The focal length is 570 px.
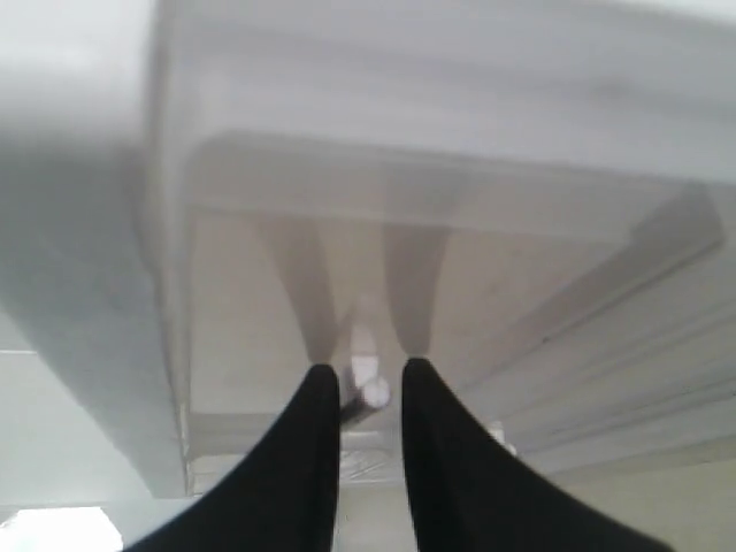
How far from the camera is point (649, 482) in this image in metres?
0.279

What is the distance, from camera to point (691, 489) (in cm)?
25.5

